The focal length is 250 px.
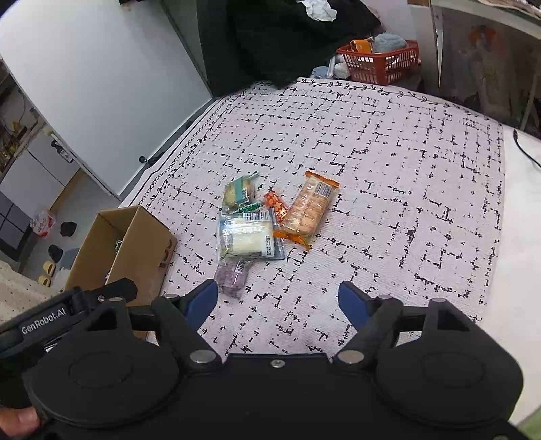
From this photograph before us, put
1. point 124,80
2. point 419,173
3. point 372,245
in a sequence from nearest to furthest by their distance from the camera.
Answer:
1. point 372,245
2. point 419,173
3. point 124,80

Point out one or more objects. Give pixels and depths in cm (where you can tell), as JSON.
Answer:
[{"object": "white clear-wrapped cake", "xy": [246, 235]}, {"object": "red basket", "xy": [378, 61], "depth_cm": 40.8}, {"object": "purple packet", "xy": [233, 274], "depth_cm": 30.5}, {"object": "green-edged packet", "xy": [238, 193], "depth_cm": 37.6}, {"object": "orange cracker pack", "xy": [309, 206], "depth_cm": 30.6}, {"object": "cardboard box", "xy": [142, 244], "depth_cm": 32.7}]

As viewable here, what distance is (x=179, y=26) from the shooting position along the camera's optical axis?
1.100m

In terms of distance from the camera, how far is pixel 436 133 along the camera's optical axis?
323mm

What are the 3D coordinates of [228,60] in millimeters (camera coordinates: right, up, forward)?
(-117, 388, 508)

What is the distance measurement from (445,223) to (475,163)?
0.125 meters

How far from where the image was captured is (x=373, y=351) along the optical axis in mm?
58

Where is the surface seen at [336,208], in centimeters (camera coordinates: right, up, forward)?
(7.6, 1.9, 32.3)

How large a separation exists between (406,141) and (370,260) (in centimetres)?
20.3

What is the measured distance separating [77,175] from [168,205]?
2.317 meters

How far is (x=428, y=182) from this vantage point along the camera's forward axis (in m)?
0.290

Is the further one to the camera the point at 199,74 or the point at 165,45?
the point at 199,74

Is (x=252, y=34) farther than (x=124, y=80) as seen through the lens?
No

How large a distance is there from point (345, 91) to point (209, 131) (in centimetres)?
31.2

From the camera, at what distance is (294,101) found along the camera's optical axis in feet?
1.608

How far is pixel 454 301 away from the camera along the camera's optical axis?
212 mm

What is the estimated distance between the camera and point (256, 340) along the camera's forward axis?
0.263 meters

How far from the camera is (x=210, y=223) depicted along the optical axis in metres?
0.393
